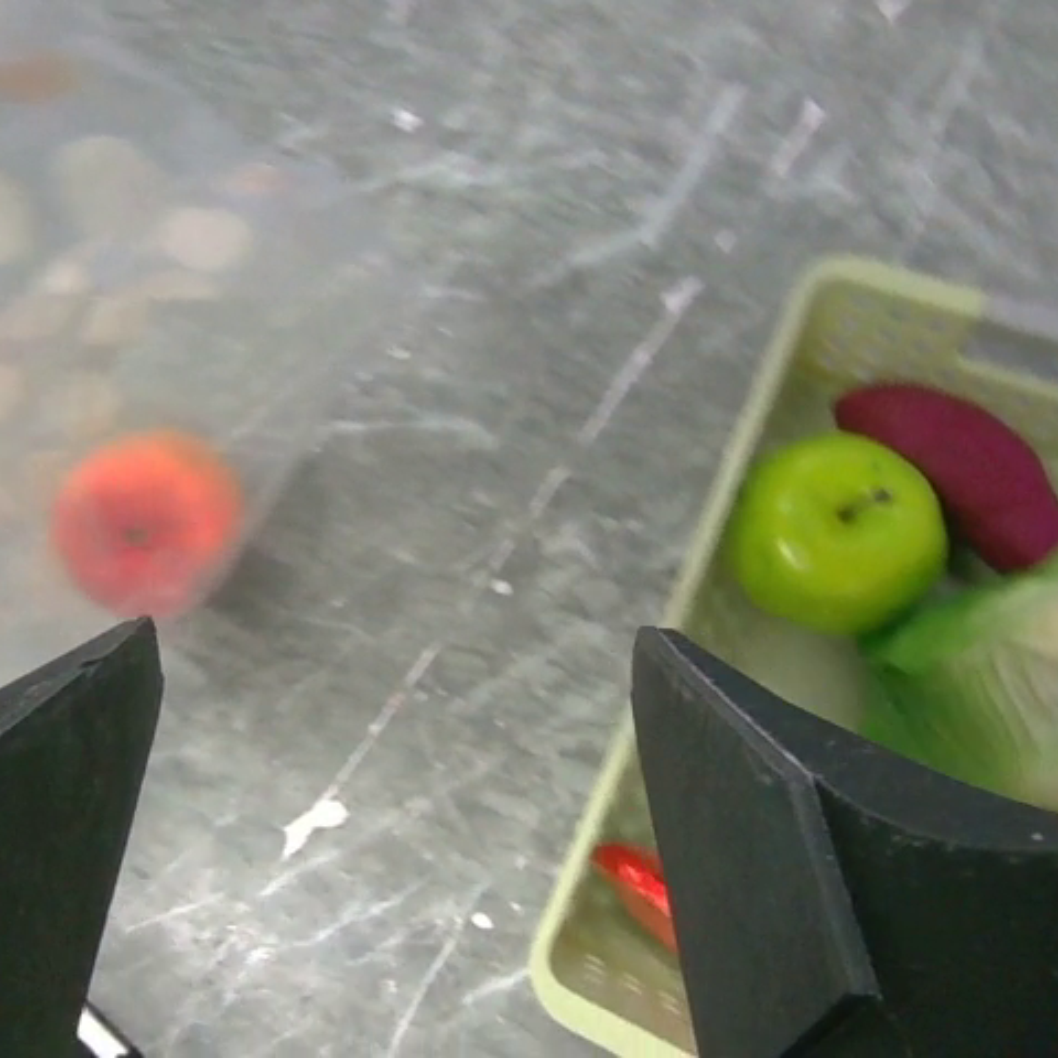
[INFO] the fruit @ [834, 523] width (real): 7.6 centimeters
